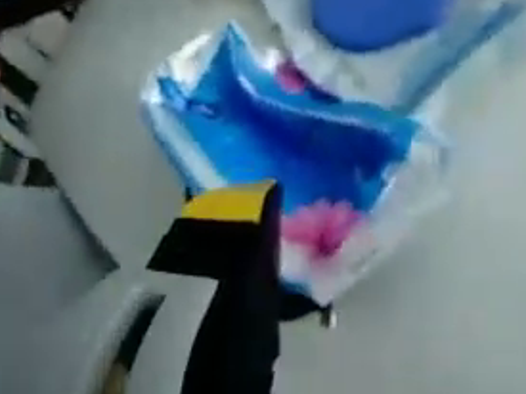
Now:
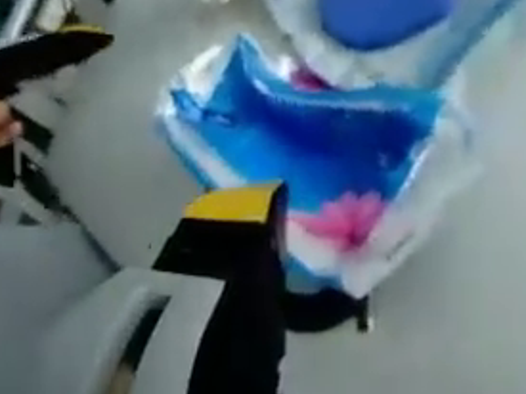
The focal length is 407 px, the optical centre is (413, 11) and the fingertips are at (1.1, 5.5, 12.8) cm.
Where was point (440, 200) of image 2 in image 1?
[410, 219]
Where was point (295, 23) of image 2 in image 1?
[286, 14]
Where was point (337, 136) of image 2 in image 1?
[316, 145]
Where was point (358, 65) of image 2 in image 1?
[343, 66]
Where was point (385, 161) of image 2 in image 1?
[360, 174]
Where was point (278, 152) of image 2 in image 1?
[261, 152]
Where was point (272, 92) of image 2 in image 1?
[257, 93]
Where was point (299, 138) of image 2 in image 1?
[281, 140]
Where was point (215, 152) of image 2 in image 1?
[198, 147]
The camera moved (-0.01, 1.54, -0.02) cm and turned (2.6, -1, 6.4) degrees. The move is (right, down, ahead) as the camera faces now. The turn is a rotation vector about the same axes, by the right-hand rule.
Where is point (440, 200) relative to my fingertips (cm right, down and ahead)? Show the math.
Match in image 1: (410, 219)
Lens distortion: too large to triangulate
Depth by eye ≈ 13.0 cm
Right of the camera ≈ 0.9 cm
Down from the camera ≈ 6.6 cm
From the fingertips = (right, down, depth) - fingertips = (0.9, 6.6, 13.0) - (1.1, 5.5, 12.8) = (-0.2, 1.1, 0.2) cm
Would closing now pinch that exact spot? maybe
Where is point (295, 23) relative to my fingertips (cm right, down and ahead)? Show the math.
Match in image 1: (286, 14)
Lens distortion: small
Corrected for the turn = (286, 14) rotated by (-2.6, 1, -6.4) degrees = (296, 46)
Shift in y = 46 - 23 = 23 px
Pixels from centre = 46 - 11 = 35 px
Depth = (focal length · move down - pixels from centre · move ahead) / shift = (407 · 1.54 - 35 · (-0.02)) / 23 = (626.78 - (-0.7)) / 23 = 627.48 / 23 = 27.3 cm
Right of the camera ≈ -8.2 cm
Down from the camera ≈ 0.9 cm
From the fingertips = (right, down, depth) - fingertips = (-8.2, 0.9, 27.3) - (1.1, 5.5, 12.8) = (-9.3, -4.6, 14.5) cm
Would closing now pinch that exact spot? no
